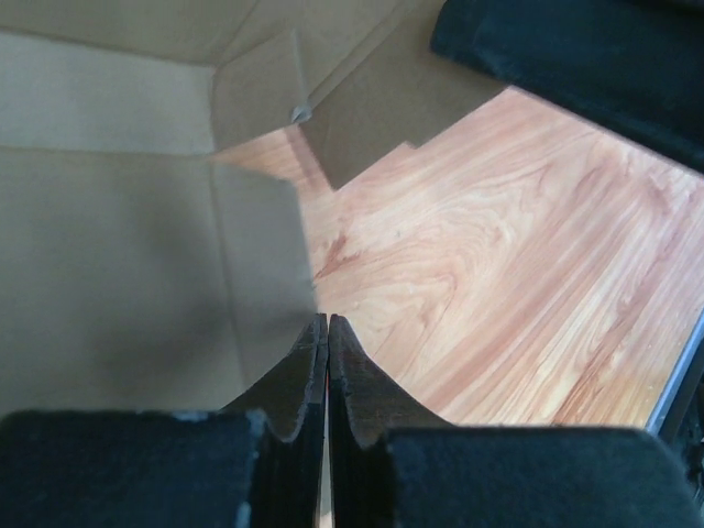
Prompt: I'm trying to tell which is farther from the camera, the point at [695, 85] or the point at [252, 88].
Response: the point at [252, 88]

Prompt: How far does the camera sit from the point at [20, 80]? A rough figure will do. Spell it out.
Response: one hundred twenty-two millimetres

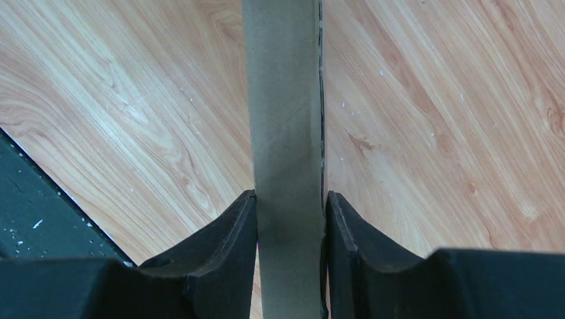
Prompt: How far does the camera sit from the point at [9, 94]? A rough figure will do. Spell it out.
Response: two hundred thirty-eight millimetres

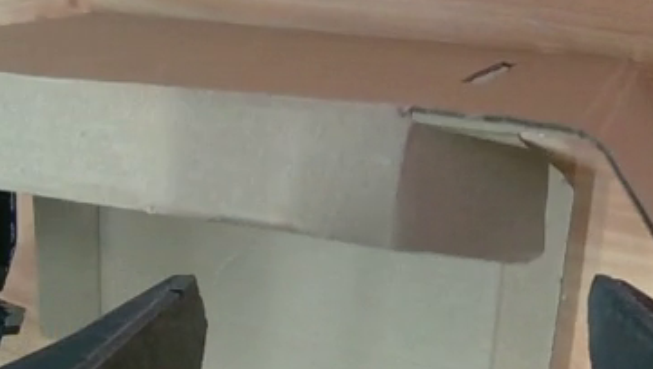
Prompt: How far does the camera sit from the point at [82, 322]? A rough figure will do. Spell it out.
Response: three hundred eighty-eight millimetres

